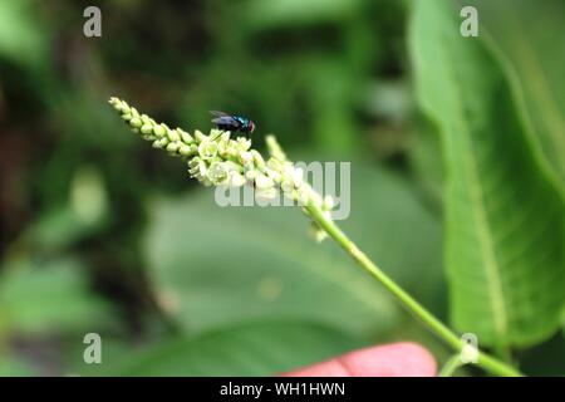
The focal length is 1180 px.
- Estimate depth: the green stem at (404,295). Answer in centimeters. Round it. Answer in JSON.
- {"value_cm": 17}
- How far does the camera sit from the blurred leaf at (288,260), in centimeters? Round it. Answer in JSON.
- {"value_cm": 27}
